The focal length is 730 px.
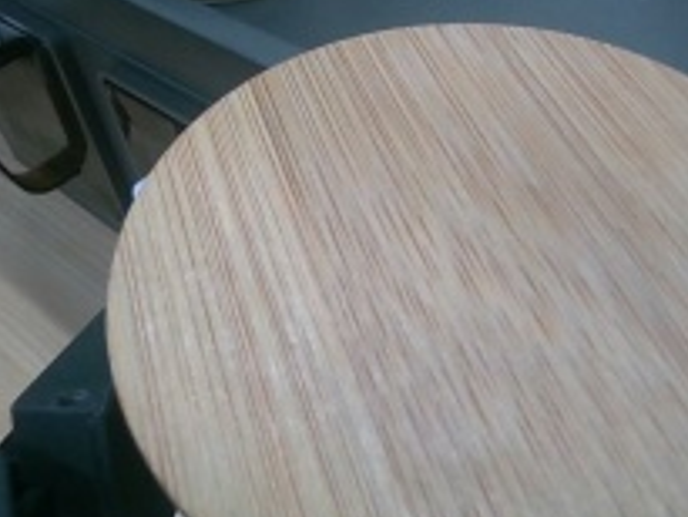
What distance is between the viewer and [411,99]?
86mm

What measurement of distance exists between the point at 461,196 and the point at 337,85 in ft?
0.076

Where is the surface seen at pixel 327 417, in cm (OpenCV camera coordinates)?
(-0.1, 1.4, 6.2)

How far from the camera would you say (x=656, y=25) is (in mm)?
187

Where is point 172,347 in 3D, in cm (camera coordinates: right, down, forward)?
(-1.6, 0.8, 6.9)

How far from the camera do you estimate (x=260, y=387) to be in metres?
0.065

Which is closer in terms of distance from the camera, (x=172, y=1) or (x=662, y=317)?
(x=662, y=317)

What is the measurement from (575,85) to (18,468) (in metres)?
0.075

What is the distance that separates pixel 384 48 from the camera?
9.2 centimetres

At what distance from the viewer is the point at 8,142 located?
0.280 meters

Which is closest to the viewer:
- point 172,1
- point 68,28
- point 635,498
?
point 635,498

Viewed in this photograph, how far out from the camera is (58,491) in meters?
0.078

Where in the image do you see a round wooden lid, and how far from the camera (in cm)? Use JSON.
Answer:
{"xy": [498, 337], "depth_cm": 6.6}

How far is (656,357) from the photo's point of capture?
0.063 m

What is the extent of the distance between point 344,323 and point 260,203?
0.059 ft

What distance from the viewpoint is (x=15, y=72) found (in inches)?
9.97
